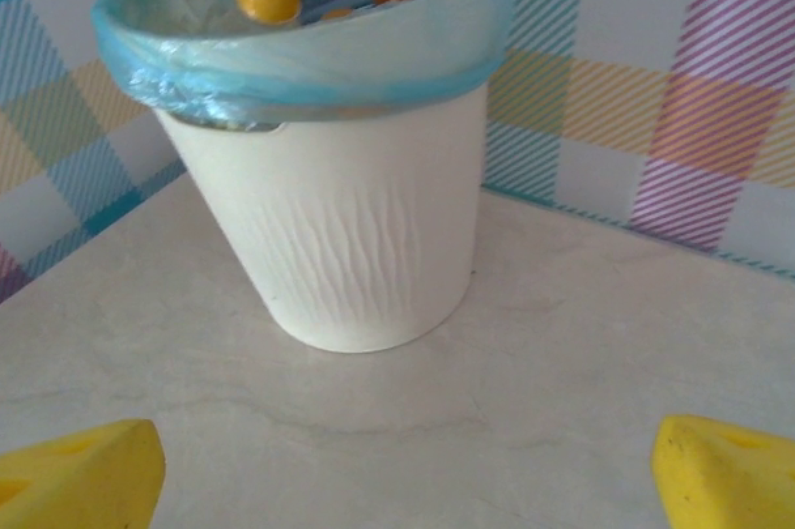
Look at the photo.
**Question:** Give the along-axis distance from the fingertip plane to the bin at (339, 210). Use cm. Return JSON.
**Answer:** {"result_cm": 24.6}

**Question:** Before grasping the bin at (339, 210), should you move the gripper right? Return JSON.
**Answer:** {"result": false}

